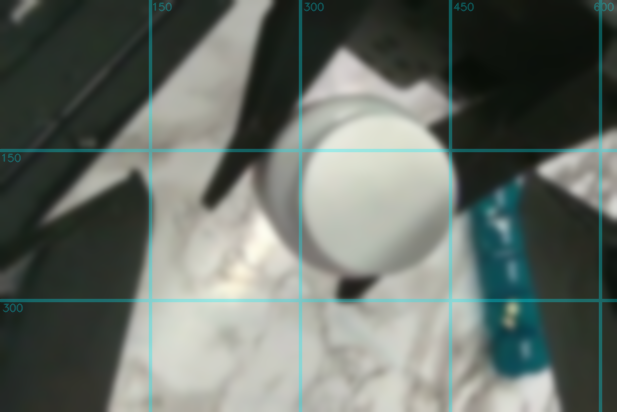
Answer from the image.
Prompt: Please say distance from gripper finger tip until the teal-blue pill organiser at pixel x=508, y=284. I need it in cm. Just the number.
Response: 37.4

